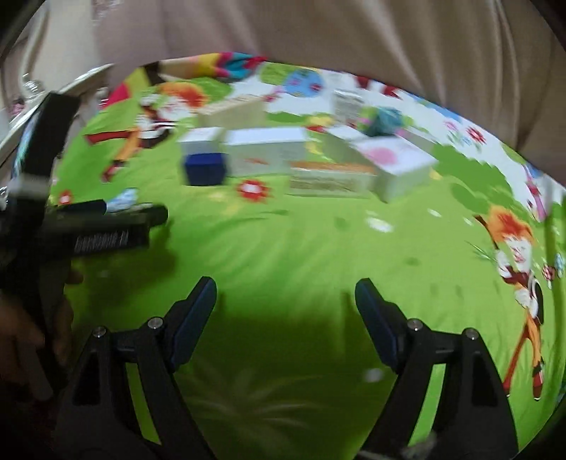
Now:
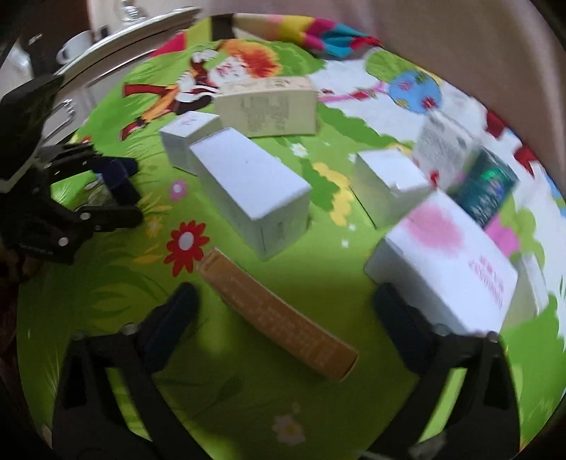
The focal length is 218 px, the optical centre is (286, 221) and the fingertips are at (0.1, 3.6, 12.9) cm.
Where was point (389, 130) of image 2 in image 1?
[303, 112]
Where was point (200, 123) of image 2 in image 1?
[212, 132]
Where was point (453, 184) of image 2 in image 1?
[366, 123]
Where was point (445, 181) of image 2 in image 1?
[358, 121]
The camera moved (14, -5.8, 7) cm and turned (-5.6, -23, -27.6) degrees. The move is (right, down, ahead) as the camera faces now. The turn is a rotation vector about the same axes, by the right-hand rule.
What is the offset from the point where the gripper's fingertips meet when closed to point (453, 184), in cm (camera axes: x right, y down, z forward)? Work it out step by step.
Same point in image 1: (366, 123)
Lens distortion: large, but it has little effect on this depth
Corrected for the turn = (366, 123) rotated by (5.6, 23, 27.6) degrees = (561, 152)
Shift in x = 561 - 453 = 108 px
Pixels from centre = 561 - 286 = 275 px
Depth = (focal length * move right - pixels from centre * move ahead) / shift = (218 * 14 - 275 * 7) / 108 = (3052 - 1925) / 108 = 1127 / 108 = 10.4 cm
Right of the camera ~ 10.3 cm
Down from the camera ~ -2.3 cm
Offset = (right, down, depth) - fingertips = (10.3, -2.3, 10.4) - (0.1, 3.6, 12.9) = (10.2, -5.9, -2.5) cm
Between the fingers? no
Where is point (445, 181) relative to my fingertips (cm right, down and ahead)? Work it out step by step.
Same point in image 1: (358, 121)
Lens distortion: large, but it has little effect on this depth
Corrected for the turn = (358, 121) rotated by (5.6, 23, 27.6) degrees = (549, 146)
Shift in x = 549 - 445 = 104 px
Pixels from centre = 549 - 286 = 263 px
Depth = (focal length * move right - pixels from centre * move ahead) / shift = (218 * 14 - 263 * 7) / 104 = (3052 - 1841) / 104 = 1211 / 104 = 11.6 cm
Right of the camera ~ 10.7 cm
Down from the camera ~ -2.7 cm
Offset = (right, down, depth) - fingertips = (10.7, -2.7, 11.6) - (0.1, 3.6, 12.9) = (10.6, -6.3, -1.3) cm
Between the fingers? no
